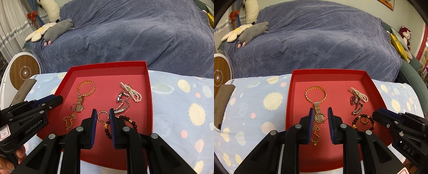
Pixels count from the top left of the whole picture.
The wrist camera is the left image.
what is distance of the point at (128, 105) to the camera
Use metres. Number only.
0.201
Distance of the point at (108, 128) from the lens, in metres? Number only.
0.185
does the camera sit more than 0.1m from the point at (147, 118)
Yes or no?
yes
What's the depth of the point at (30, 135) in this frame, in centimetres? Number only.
6.3
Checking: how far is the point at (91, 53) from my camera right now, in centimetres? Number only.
72.9
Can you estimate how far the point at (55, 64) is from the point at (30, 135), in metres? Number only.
1.033
